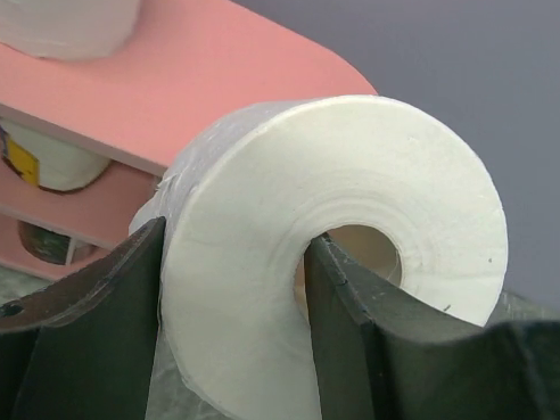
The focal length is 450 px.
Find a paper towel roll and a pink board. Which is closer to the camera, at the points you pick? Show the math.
Paper towel roll: at (282, 173), depth ≈ 12.2 cm
Pink board: at (204, 57), depth ≈ 34.0 cm
Comparison: 12.2 < 34.0
Closer: paper towel roll
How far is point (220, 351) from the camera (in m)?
0.13
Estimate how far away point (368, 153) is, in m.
0.13
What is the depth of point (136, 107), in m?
0.29
